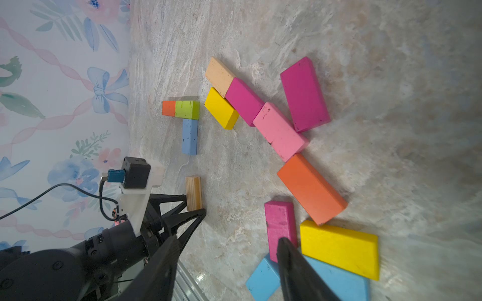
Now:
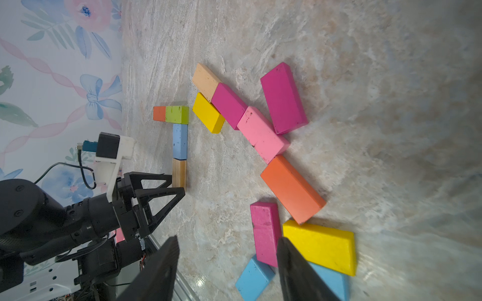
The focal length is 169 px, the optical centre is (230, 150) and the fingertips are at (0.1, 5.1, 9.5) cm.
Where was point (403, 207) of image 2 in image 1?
[435, 211]
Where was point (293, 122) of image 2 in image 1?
[315, 119]
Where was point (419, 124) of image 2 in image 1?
[458, 124]
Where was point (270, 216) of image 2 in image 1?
[286, 216]
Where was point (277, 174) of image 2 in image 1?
[295, 173]
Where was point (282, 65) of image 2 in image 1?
[305, 59]
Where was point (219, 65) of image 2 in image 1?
[234, 59]
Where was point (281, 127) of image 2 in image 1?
[301, 124]
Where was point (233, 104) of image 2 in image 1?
[249, 100]
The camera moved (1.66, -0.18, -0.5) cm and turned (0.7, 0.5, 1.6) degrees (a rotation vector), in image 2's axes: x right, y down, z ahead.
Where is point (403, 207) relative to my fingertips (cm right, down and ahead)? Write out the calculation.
In image 1: (435, 211)
Lens distortion: small
With the camera's turn undone = (435, 211) rotated by (-0.7, -0.5, -1.6) degrees = (434, 207)
Shift in x = 434 - 403 = 31 px
Pixels from centre = 434 - 230 = 204 px
Depth = (focal length · move right - pixels from centre · move ahead) / shift = (169 · 1.66 - 204 · (-0.5)) / 31 = (280.54 - (-102)) / 31 = 382.54 / 31 = 12.3 cm
Right of the camera ≈ 12.7 cm
Down from the camera ≈ 3.9 cm
Offset = (right, down, depth) - fingertips = (12.7, 3.9, 12.3) - (0.1, 5.1, 9.5) = (12.6, -1.2, 2.8) cm
Between the fingers? no
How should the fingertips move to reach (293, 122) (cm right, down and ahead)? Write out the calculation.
In image 1: (315, 119)
Lens distortion: small
With the camera's turn undone = (315, 119) rotated by (-0.7, -0.5, -1.6) degrees = (312, 119)
Shift in x = 312 - 293 = 19 px
Pixels from centre = 312 - 230 = 82 px
Depth = (focal length · move right - pixels from centre · move ahead) / shift = (169 · 1.66 - 82 · (-0.5)) / 19 = (280.54 - (-41)) / 19 = 321.54 / 19 = 16.9 cm
Right of the camera = (x - centre x) · depth / focal length = (293 - 230) · 16.9 / 169 = 6.3 cm
Down from the camera = (y - centre y) · depth / focal length = (122 - 150) · 16.9 / 169 = -2.8 cm
Offset = (right, down, depth) - fingertips = (6.3, -2.8, 16.9) - (0.1, 5.1, 9.5) = (6.2, -7.9, 7.4) cm
Between the fingers? no
